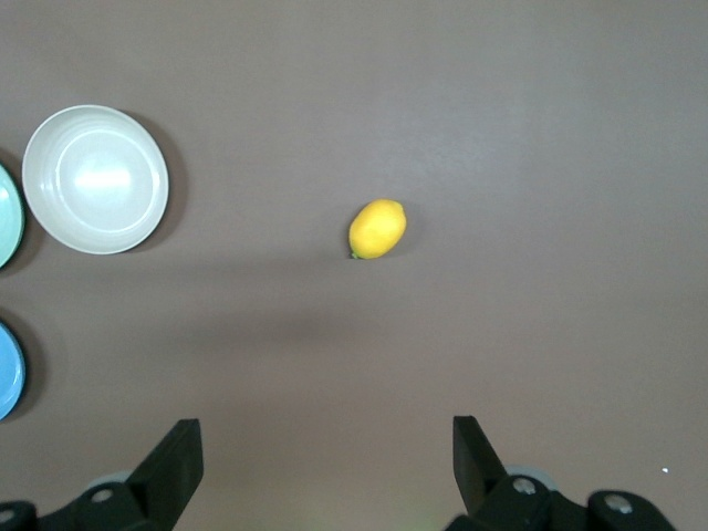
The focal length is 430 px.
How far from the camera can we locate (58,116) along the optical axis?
561 mm

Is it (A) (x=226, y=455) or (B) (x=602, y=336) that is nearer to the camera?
(B) (x=602, y=336)

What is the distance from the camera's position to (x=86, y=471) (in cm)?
67.1

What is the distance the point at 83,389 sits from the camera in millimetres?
649

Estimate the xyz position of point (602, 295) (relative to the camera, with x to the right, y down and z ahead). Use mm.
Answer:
(352, 41, 610)

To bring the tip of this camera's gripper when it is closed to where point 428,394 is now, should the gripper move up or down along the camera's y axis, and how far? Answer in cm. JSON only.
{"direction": "down", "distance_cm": 13.0}

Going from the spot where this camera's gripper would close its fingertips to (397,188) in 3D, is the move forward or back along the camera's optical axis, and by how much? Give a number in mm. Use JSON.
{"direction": "forward", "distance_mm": 428}

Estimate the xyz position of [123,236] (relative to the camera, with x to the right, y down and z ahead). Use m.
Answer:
(-0.327, -0.044, 0.596)

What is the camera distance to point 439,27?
0.557 metres

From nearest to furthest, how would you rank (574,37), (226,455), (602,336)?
(574,37) < (602,336) < (226,455)

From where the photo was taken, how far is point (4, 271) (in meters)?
0.621

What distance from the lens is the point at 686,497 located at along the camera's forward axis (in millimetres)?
658

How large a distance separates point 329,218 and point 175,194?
219 mm

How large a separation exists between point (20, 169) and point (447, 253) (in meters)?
0.613

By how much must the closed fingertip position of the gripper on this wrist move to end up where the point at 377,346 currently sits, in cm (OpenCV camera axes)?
(4.2, 5.7, 46.5)

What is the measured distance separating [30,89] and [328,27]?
41.5cm

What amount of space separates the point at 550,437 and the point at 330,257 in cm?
43.1

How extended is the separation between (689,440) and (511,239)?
41.9 cm

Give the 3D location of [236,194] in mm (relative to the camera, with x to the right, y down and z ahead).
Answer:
(-168, -102, 598)

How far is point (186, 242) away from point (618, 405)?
0.681 m

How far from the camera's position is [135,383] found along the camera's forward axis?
2.117 ft

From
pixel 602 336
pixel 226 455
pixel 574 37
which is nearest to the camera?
pixel 574 37

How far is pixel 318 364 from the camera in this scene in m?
0.634

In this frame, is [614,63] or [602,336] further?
[602,336]

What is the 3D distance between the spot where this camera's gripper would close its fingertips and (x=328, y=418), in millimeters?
514

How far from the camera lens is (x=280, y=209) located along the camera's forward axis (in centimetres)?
60.0

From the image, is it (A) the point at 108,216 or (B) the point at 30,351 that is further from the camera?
(B) the point at 30,351
